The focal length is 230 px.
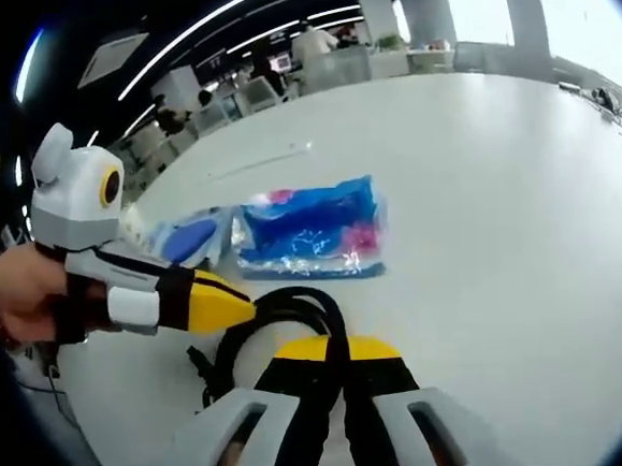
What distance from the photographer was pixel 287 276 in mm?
181

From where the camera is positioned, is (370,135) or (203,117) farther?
(203,117)

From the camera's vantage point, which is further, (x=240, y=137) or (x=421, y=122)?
(x=240, y=137)

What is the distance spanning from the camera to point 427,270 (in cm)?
14.0

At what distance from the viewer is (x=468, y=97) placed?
0.355 m

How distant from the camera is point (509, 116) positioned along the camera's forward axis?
0.251 meters

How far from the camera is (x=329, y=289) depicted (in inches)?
6.26

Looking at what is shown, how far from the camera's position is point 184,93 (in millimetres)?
3972

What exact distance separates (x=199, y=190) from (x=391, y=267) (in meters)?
0.398

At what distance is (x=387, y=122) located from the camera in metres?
0.339

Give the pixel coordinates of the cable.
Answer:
(287, 315)

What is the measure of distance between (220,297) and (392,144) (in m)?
0.275

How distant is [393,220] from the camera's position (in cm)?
18.2

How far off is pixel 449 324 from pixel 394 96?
1.783ft

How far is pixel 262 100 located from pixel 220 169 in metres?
2.275

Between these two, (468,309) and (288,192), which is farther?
(288,192)

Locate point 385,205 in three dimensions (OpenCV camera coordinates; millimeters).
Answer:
(67, -25, 199)

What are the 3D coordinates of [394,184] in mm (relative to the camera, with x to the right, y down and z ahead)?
(85, -50, 216)
